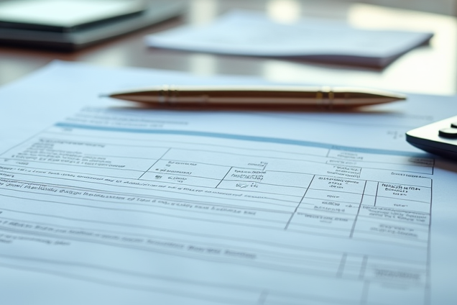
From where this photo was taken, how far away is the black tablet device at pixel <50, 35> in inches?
31.2 in.
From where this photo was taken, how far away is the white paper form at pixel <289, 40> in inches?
31.6 in.
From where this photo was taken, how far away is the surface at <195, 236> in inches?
18.8 in.
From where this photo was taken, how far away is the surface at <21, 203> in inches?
19.8 in.
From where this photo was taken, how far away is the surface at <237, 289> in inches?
17.7 in.
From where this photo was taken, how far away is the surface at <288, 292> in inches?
17.7 in.
